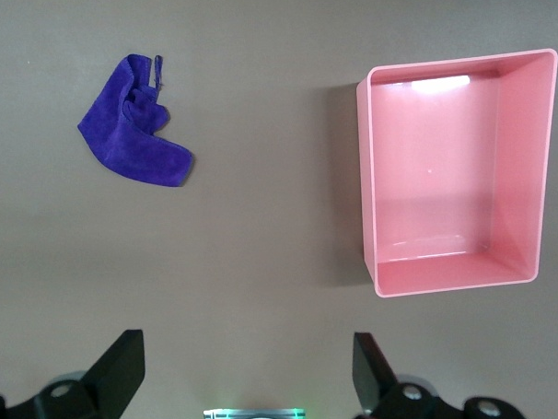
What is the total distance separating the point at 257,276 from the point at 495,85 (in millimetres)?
488

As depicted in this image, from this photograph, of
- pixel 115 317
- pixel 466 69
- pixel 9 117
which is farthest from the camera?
pixel 115 317

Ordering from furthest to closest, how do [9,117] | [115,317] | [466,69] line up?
[115,317] > [9,117] > [466,69]

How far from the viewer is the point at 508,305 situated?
2.105ft

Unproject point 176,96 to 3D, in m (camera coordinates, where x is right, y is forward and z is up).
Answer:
(-0.157, 0.542, 0.173)

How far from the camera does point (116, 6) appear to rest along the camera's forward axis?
510 mm

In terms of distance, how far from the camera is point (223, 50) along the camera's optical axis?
527 millimetres

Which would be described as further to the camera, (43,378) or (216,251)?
(43,378)

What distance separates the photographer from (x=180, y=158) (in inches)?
21.92

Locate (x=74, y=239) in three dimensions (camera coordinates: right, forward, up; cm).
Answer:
(-34.6, 59.4, -5.1)

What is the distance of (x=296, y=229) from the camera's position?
59.8 cm

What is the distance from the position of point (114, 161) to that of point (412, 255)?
1.664 ft

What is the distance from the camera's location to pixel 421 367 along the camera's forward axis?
67.0 centimetres

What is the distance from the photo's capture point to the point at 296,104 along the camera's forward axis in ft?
1.800

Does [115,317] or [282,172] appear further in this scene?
[115,317]

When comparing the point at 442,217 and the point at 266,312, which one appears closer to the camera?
the point at 442,217

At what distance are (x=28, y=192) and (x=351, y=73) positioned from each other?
21.68 inches

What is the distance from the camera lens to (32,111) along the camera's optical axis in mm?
543

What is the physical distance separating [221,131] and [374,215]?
10.44 inches

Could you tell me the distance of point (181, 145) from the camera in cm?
56.1

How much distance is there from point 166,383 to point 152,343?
0.289 ft

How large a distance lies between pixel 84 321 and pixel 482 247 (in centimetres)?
71.2

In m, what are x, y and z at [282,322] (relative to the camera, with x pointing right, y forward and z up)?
(0.006, 0.640, -0.204)
